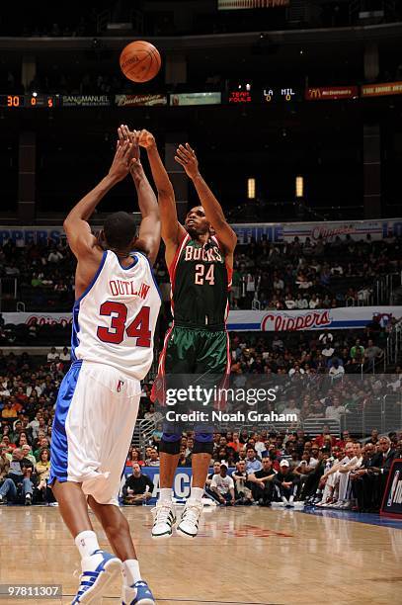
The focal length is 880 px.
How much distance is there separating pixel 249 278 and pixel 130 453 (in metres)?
12.5

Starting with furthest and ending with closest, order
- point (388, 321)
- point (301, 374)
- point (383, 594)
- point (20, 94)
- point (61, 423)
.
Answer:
point (20, 94) > point (388, 321) > point (301, 374) > point (383, 594) > point (61, 423)

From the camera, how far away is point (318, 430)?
69.5 ft

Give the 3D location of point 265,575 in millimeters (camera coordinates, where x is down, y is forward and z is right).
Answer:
(2519, 8078, 592)

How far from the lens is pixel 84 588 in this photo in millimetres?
5086

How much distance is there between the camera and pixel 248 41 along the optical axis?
36156 millimetres

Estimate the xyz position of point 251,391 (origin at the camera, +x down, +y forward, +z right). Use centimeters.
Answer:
(225, 2206, 127)

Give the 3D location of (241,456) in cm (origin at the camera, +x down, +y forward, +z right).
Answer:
(373, 2127, 98)

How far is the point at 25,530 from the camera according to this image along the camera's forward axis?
13.1 m

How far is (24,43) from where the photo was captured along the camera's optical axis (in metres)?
36.1

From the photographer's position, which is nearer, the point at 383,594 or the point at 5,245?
the point at 383,594

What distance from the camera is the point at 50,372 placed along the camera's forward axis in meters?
28.6

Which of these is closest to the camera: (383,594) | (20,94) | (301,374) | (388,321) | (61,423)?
(61,423)

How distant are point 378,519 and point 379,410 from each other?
4.62 metres

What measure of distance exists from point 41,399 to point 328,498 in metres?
10.2

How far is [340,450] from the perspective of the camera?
66.9 ft

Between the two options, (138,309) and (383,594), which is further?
(383,594)

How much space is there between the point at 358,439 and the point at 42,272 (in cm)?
1748

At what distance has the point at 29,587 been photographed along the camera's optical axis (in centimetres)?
709

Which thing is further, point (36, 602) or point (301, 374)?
point (301, 374)

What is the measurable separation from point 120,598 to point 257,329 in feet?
74.8

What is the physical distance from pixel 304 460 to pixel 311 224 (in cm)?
1600

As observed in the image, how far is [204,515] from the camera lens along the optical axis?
16641 mm
